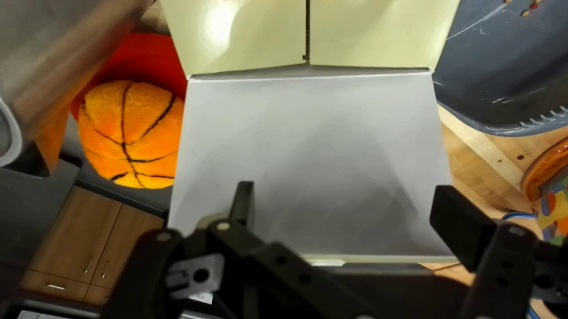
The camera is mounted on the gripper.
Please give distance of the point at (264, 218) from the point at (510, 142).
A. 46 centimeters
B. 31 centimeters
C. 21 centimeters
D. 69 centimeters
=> A. 46 centimeters
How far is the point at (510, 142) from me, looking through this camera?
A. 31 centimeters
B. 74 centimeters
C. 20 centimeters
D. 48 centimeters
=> D. 48 centimeters
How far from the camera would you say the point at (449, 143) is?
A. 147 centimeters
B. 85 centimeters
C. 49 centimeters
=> C. 49 centimeters
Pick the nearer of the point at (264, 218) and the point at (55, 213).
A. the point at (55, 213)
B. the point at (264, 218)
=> B. the point at (264, 218)
